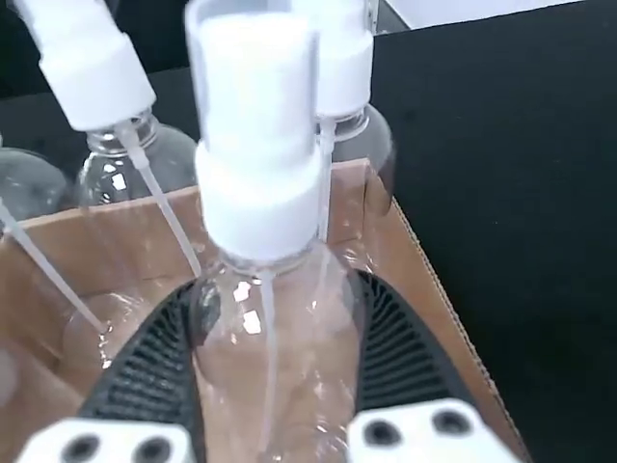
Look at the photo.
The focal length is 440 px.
Tell me the distance between the camera and the point at (134, 138). Measure in cm. 12.3 cm.
Check whether the distance from the camera to the point at (176, 408) is below 20 cm. Yes.
Camera distance of the point at (538, 371)? Measure in cm. 17.4 cm.
I need the actual distance from the point at (538, 371) to the point at (176, 408), not the on-screen one. Measure in cm. 14.9 cm.
Which is the far one, the point at (556, 118) or the point at (159, 200)? The point at (556, 118).
In this image, is the point at (338, 135) over 20 cm away from the camera? No.
Looking at this photo, what's the depth of the point at (507, 427)? Measure in cm. 11.9 cm.
